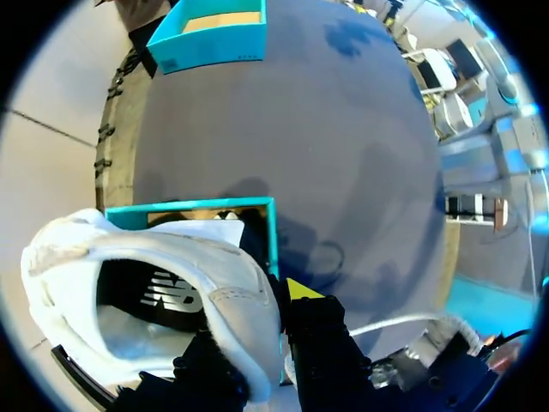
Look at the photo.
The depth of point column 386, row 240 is 412 millimeters.
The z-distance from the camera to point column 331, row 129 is 397 millimeters.
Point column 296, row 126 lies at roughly 390 millimeters from the camera.
